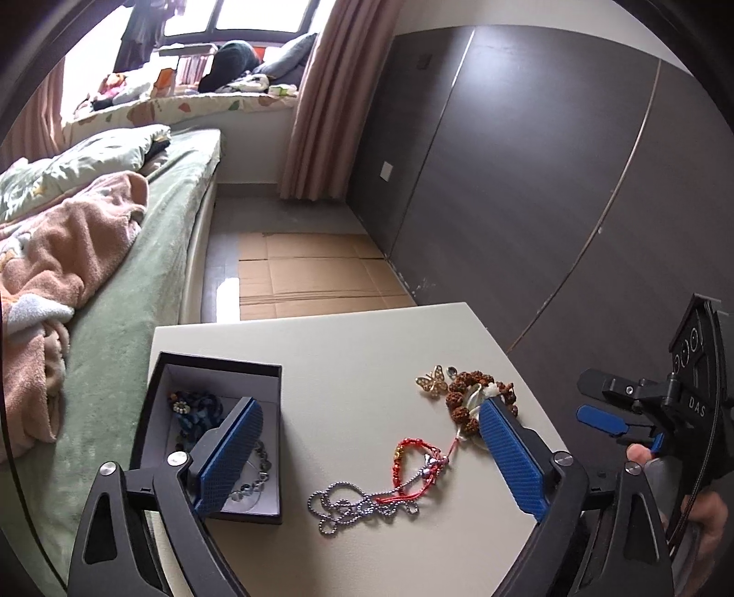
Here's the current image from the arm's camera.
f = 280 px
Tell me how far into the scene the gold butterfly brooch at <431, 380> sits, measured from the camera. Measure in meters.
Somewhere near 0.301 m.
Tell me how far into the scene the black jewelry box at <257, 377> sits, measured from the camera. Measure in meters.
Somewhere near 0.207 m.
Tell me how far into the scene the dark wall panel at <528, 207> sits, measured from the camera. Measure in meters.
Somewhere near 0.631 m.
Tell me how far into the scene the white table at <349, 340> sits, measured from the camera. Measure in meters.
Somewhere near 0.321 m.
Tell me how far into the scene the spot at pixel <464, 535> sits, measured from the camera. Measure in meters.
Somewhere near 0.186 m.
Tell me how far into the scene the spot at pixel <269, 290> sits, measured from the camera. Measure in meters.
Somewhere near 0.981 m.
